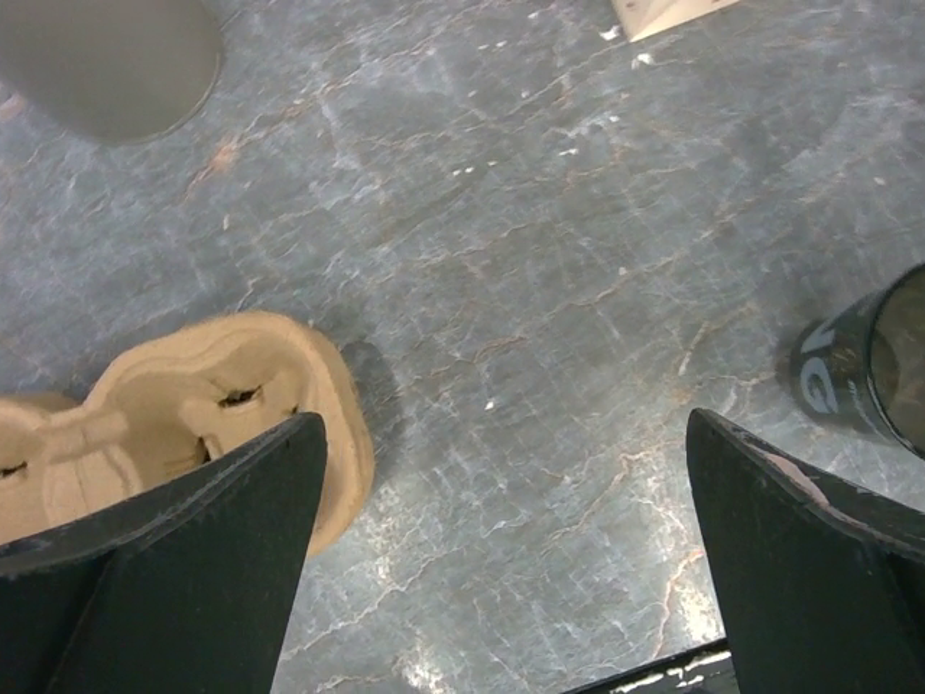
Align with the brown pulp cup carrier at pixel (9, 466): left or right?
Left, that's it.
